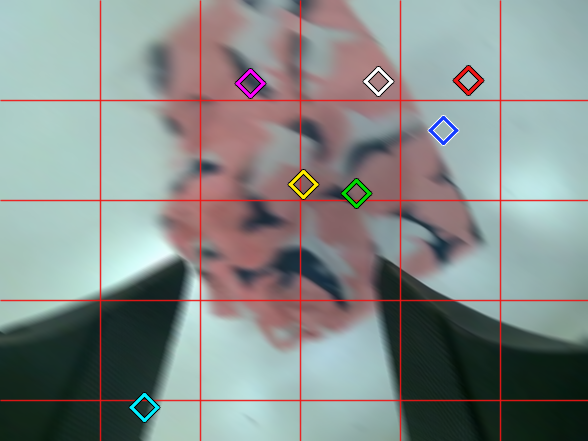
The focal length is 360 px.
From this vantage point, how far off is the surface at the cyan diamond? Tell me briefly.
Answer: 11.0 cm.
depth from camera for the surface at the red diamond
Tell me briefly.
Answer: Estimated at 38.4 cm.
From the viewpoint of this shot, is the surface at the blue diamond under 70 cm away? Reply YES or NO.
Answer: YES
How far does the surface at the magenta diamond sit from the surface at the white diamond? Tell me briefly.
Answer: Close to 12.2 cm.
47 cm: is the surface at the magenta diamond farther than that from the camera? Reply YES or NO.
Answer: NO
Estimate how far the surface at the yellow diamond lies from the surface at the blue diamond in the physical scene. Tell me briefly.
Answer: Straight line: 16.9 cm.
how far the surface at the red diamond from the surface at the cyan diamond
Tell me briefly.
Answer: About 41.7 cm apart.
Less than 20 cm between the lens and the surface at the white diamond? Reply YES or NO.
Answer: NO
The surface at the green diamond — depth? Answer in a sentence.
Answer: It's about 36.2 cm away.
